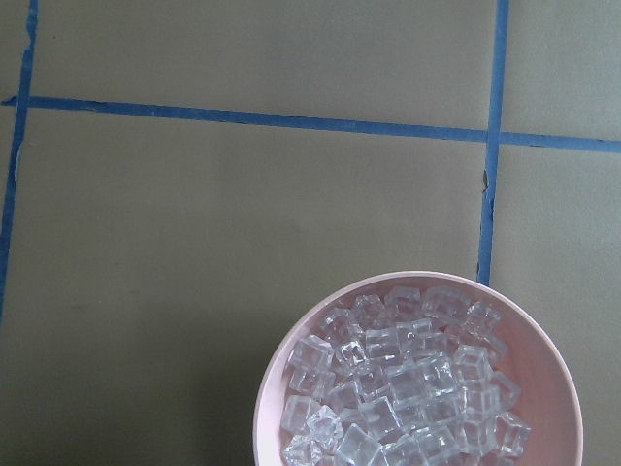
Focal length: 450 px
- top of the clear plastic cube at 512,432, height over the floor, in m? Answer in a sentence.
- It reaches 0.06 meters.
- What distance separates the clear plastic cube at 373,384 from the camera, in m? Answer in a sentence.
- The clear plastic cube at 373,384 sits about 0.32 meters away.
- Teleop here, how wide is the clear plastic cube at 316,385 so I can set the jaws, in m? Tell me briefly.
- Around 0.02 meters, I'd say.
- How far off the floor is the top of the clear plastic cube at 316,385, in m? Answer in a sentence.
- It reaches 0.05 meters.
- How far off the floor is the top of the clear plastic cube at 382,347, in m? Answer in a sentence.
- Its top is 0.05 meters up.
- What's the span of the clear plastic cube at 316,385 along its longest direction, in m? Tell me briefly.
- close to 0.03 meters
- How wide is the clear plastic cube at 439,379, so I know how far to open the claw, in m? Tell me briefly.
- Looks like 0.02 meters.
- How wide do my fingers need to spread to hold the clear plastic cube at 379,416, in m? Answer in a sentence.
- My estimate is 0.02 meters.
